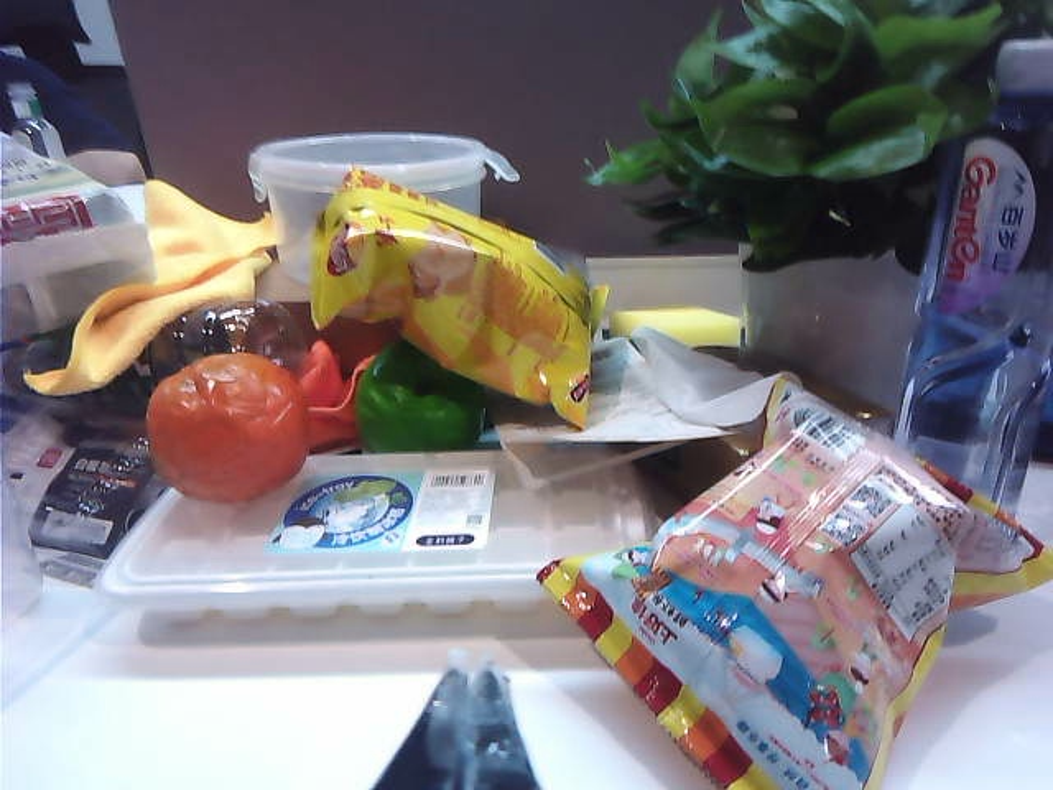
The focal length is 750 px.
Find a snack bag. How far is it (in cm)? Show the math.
Pixel: (481, 297)
Edges: (316, 239), (589, 343)
Apparent size = √((589 − 316)² + (343 − 239)²) = 292 px
True size ≈ 15.5 cm
Depth = focal length × true size ÷ apparent size = 750 × 15.5 ÷ 292 = 39.8 cm
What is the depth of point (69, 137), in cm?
147.9
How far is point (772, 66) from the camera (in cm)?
36.9
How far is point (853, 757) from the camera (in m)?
0.243
